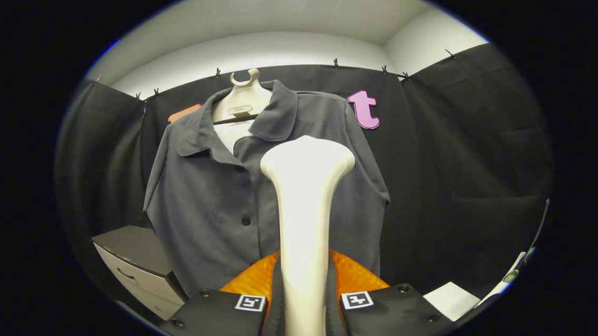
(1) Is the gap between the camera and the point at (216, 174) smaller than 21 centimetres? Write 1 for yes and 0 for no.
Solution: 0
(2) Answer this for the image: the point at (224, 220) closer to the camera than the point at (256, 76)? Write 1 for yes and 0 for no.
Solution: 1
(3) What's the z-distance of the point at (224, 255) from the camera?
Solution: 23.9 centimetres
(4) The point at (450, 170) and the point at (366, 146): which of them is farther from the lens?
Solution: the point at (450, 170)
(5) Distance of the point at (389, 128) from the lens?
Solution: 94.4 centimetres
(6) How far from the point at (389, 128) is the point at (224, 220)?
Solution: 104.5 centimetres
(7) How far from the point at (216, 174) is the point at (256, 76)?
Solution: 24.5 centimetres
